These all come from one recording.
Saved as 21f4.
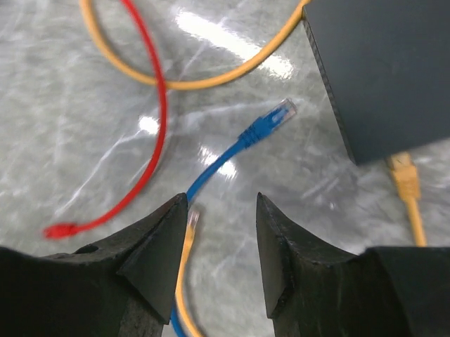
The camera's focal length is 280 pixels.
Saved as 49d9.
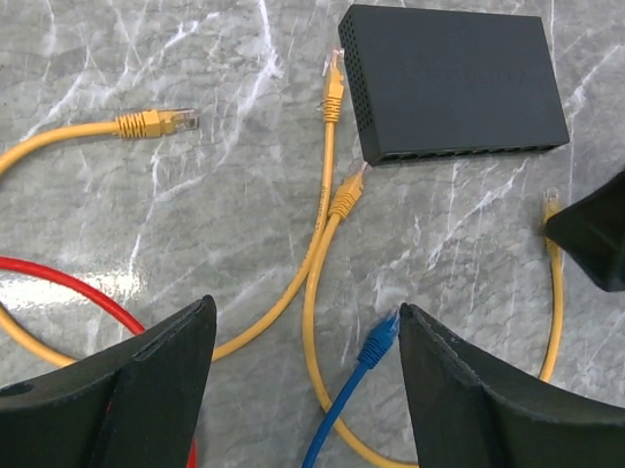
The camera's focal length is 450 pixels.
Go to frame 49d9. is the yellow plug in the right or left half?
left
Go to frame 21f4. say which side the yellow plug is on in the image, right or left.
right
